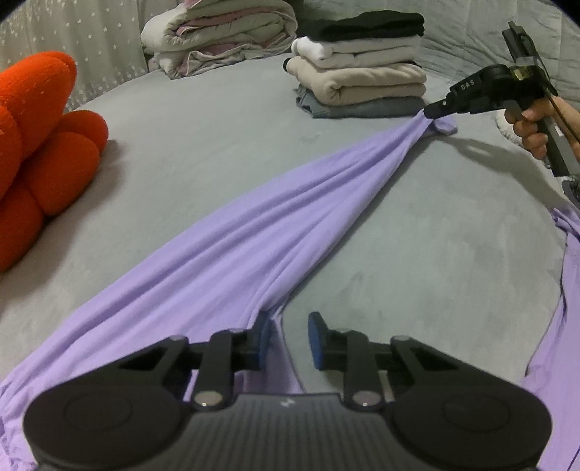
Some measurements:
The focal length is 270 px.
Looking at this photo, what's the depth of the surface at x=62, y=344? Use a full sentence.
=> The camera sees the surface at x=62, y=344 at a depth of 13.7 centimetres.
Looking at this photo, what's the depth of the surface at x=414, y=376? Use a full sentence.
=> The camera sees the surface at x=414, y=376 at a depth of 6.7 centimetres.
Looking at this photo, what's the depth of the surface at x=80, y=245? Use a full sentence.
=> The camera sees the surface at x=80, y=245 at a depth of 22.2 centimetres.
